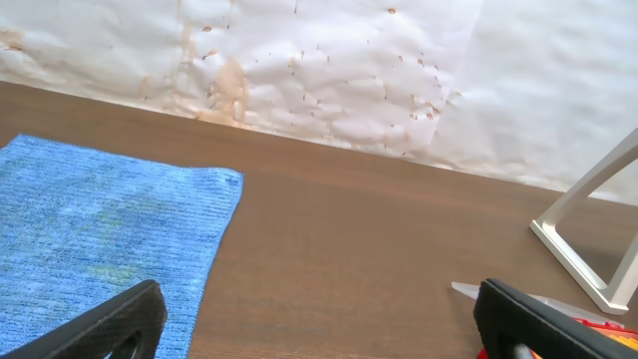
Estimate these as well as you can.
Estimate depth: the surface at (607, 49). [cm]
56.5
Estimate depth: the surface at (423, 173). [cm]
60.8
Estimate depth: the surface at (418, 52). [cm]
55.3
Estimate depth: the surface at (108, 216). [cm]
33.4
